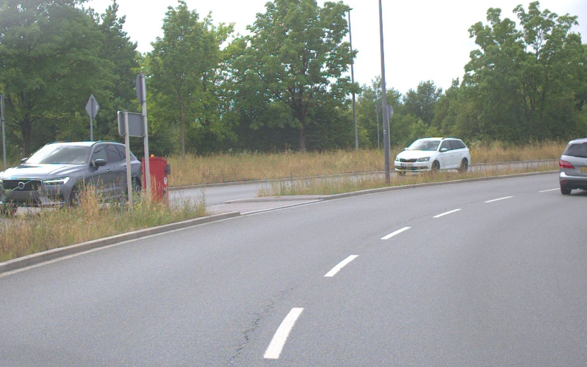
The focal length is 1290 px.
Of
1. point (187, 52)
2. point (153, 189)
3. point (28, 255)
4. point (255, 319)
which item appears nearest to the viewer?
point (255, 319)

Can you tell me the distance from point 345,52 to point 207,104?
28.6ft

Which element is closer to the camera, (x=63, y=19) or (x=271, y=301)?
(x=271, y=301)

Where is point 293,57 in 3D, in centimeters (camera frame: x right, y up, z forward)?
(-2, 659, 6779)

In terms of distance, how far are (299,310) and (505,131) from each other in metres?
64.8

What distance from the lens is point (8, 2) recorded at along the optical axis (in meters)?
61.0

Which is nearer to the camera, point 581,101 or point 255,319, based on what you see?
point 255,319

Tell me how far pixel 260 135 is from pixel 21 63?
15388mm

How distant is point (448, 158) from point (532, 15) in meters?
26.6

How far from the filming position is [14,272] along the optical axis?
49.9ft

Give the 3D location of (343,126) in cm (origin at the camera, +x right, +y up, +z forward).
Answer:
(284, 321, 7258)

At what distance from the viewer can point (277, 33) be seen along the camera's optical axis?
6835 cm

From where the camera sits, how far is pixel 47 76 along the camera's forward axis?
61012 millimetres

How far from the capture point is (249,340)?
34.1 feet

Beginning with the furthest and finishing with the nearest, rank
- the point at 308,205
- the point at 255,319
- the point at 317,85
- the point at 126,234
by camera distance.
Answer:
the point at 317,85
the point at 308,205
the point at 126,234
the point at 255,319

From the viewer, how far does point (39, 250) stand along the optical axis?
17221 millimetres

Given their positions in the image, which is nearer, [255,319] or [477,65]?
[255,319]

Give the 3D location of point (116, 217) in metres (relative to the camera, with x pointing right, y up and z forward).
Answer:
(-3.23, -0.61, 23.42)

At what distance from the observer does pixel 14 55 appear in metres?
60.2

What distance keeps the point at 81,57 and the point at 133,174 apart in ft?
124

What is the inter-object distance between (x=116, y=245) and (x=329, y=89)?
5247 cm

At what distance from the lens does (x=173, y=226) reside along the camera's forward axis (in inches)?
869

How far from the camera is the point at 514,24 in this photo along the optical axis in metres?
77.1
